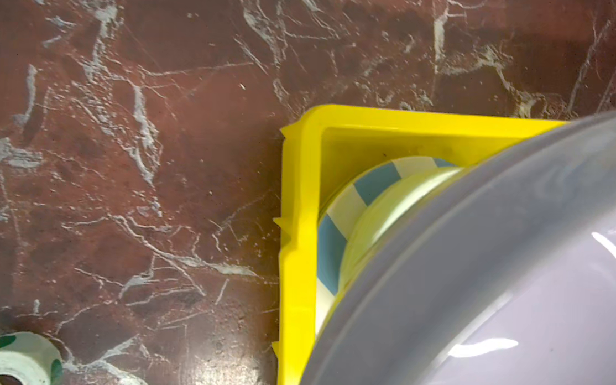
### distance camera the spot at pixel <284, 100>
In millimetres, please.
~302 millimetres

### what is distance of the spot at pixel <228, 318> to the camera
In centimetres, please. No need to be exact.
~30 centimetres

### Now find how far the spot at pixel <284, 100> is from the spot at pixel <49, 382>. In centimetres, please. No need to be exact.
~25 centimetres

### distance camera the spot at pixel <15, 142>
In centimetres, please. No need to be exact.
~25 centimetres

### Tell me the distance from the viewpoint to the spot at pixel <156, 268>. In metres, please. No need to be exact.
~0.28 metres

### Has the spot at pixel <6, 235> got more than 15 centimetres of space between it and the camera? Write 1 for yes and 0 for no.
1

